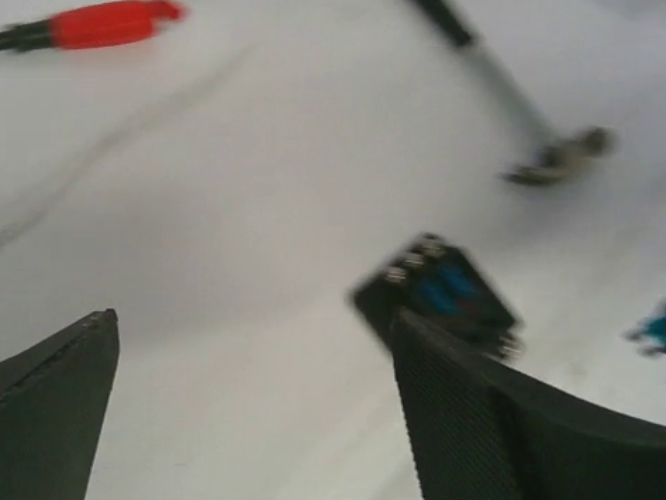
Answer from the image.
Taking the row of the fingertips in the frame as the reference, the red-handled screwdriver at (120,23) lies above it.
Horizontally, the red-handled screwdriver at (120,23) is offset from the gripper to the left.
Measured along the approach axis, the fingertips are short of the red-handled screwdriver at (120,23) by 0.208 metres.
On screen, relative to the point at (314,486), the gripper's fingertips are higher.
